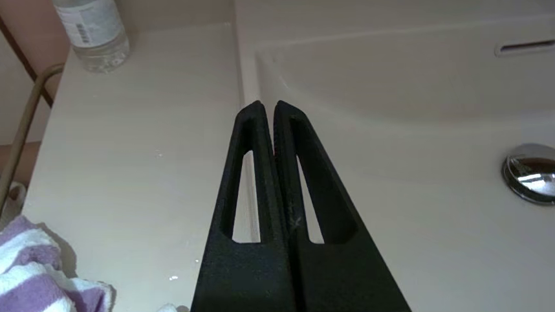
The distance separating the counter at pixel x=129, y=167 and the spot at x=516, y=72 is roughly 43.3 centimeters.
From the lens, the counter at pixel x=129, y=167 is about 41.7 centimeters away.
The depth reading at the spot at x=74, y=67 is 50.6 centimeters.
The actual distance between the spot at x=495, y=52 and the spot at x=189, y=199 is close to 36.2 centimeters.
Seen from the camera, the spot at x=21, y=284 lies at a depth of 28.5 centimeters.
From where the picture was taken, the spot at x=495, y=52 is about 47.5 centimeters away.
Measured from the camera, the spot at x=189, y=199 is 39.6 centimeters away.
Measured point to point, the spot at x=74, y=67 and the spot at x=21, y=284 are 31.1 centimeters apart.
